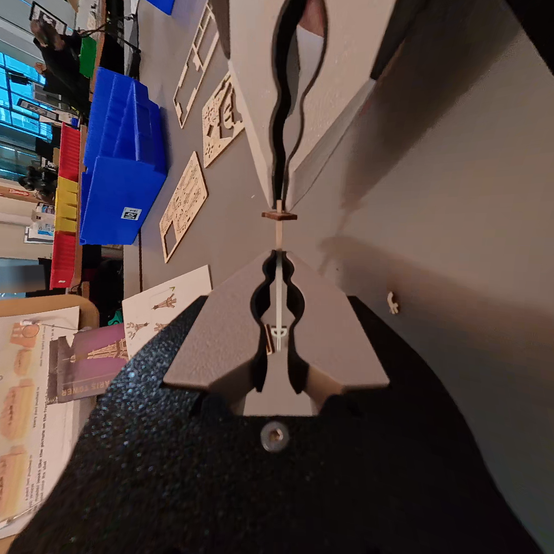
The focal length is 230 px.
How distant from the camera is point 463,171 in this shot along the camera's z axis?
0.366 feet

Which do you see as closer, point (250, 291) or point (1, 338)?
point (250, 291)

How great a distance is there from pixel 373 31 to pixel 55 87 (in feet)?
14.652

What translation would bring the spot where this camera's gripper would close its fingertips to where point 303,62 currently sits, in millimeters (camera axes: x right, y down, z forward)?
(22, -163, 39)

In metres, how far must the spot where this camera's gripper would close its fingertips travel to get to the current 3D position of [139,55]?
0.888

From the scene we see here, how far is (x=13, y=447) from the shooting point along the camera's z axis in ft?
1.044

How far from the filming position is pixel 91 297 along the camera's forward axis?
1.578 metres

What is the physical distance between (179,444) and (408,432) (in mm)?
52

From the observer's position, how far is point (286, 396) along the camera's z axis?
0.608 ft

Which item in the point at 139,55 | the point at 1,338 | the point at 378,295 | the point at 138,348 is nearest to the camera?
the point at 378,295

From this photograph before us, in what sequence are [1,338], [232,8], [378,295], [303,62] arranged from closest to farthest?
1. [232,8]
2. [378,295]
3. [303,62]
4. [1,338]

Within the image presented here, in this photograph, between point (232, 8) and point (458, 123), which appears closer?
point (232, 8)

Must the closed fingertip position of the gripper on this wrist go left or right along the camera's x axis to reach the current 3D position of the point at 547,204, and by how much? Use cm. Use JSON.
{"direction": "right", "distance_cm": 10.7}

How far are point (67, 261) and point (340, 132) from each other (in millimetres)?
1930

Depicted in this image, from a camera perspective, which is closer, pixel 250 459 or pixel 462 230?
pixel 250 459

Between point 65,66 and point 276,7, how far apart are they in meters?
3.892

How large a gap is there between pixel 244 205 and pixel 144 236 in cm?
37.8

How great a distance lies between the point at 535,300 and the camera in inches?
3.65

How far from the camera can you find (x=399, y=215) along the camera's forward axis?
0.131 metres

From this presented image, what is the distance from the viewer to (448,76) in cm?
11.8

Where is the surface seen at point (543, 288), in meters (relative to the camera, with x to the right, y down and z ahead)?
(0.105, 0.004, 0.091)

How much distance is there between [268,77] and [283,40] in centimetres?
1.5

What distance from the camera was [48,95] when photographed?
356.0 centimetres

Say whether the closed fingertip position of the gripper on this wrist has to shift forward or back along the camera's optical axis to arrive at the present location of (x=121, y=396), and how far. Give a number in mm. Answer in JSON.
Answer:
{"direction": "back", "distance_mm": 91}

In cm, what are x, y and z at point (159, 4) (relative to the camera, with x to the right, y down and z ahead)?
(-23.5, -54.3, 46.3)

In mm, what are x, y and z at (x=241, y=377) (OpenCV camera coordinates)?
(-10, 29, 68)

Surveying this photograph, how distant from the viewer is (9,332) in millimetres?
359
